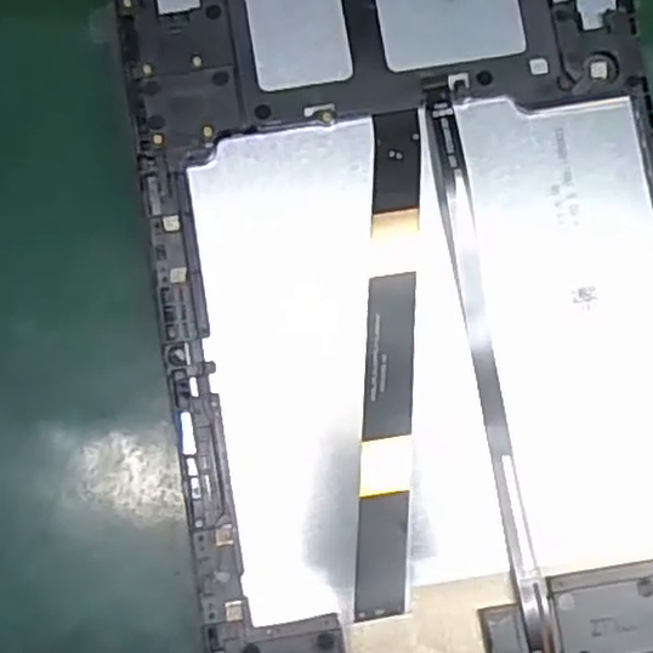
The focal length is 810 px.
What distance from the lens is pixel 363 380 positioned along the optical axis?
226 millimetres

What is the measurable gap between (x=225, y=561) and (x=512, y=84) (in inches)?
6.23

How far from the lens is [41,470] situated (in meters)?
0.247

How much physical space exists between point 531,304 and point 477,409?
34mm

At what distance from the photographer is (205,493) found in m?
0.218

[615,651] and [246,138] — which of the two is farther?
[246,138]

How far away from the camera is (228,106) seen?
23.8 centimetres

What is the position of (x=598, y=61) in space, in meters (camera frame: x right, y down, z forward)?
(0.078, -0.075, 0.238)

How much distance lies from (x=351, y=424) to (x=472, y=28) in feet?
0.397

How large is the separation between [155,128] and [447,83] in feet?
0.278

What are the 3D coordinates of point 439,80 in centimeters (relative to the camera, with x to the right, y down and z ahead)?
(3.3, -7.0, 24.0)

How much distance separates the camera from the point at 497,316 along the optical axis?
227 millimetres

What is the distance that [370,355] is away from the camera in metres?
0.226

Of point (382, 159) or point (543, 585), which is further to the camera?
point (382, 159)

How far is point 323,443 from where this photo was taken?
223 millimetres

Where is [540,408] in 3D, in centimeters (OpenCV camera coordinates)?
(6.0, 2.3, 22.5)

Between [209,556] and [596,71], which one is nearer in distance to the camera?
[209,556]

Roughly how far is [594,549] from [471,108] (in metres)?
0.128

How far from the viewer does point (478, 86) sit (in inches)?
9.43

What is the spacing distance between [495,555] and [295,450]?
6.1 cm

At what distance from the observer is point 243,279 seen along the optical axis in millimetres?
231
